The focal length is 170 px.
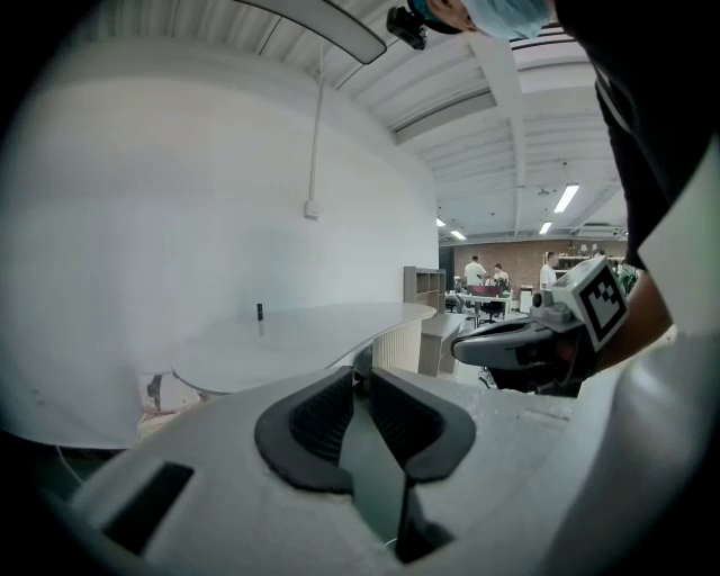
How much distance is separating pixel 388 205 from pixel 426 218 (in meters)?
0.860

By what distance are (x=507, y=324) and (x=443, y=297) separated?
219.4 centimetres

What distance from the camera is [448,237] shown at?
5.289 m

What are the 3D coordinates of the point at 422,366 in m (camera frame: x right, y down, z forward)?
(0.595, 0.772, 1.484)

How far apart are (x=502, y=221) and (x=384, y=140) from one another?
15.538 feet

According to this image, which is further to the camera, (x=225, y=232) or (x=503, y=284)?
(x=503, y=284)

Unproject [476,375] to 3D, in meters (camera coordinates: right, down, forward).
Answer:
(1.453, 1.121, 1.736)

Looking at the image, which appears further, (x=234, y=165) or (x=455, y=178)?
(x=455, y=178)

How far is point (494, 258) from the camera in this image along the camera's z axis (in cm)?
483.2

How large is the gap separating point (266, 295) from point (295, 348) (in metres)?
0.483

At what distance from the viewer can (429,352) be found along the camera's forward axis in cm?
143.6

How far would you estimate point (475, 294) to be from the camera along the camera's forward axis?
359.2 centimetres

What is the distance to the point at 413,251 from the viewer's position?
1.794 metres

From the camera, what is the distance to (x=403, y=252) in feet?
5.402

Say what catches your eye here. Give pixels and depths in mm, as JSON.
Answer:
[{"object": "table", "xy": [293, 338], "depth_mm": 490}]

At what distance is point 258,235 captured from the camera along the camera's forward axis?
741mm

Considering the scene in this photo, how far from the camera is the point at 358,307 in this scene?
99.1 centimetres

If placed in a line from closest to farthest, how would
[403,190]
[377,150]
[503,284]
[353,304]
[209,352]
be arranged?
[209,352]
[353,304]
[377,150]
[403,190]
[503,284]
